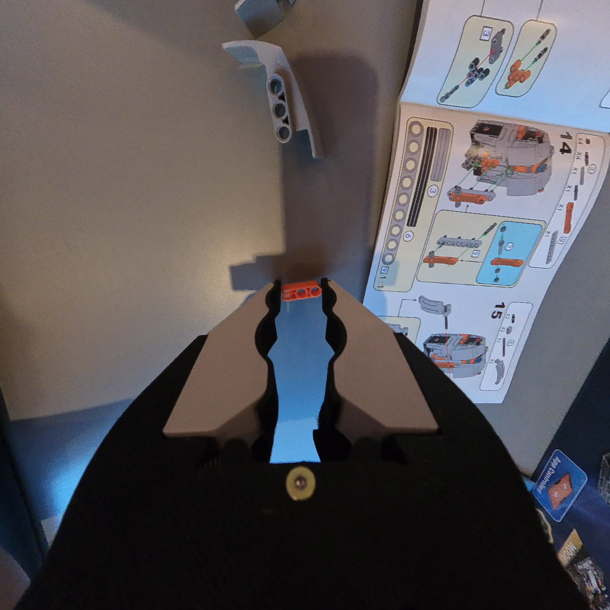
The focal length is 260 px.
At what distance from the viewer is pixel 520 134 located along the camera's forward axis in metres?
0.14

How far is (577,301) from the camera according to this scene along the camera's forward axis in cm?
17.9

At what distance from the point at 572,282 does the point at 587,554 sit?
7.90 inches

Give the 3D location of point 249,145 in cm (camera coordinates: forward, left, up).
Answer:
(13.0, 2.8, 8.1)

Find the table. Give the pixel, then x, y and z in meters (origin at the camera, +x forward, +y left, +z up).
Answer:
(132, 198), at (0.132, 0.089, 0.055)

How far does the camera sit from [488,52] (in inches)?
4.49

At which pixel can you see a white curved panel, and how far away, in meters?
[284, 95], 0.107 meters

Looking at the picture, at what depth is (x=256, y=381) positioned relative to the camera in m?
0.08

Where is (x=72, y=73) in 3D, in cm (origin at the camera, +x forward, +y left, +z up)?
(11.4, 10.4, 10.3)

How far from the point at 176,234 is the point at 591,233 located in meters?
0.26

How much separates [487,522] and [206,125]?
17.0cm

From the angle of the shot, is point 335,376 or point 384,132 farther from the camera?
point 384,132

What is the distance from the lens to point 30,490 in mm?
184

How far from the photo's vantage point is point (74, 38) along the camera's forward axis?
11.0 centimetres

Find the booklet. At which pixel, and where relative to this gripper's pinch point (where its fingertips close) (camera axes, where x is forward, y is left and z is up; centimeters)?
(488, 204), offset (-1.0, -10.5, 4.3)

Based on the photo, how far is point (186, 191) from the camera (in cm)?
13.4

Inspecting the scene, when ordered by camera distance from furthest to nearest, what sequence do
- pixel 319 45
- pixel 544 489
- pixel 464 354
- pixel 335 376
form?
pixel 544 489 > pixel 464 354 > pixel 319 45 > pixel 335 376

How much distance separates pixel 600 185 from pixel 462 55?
0.11 meters

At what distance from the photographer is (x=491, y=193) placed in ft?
0.46

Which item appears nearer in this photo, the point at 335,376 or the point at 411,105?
the point at 335,376

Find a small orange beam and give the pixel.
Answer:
(301, 290)
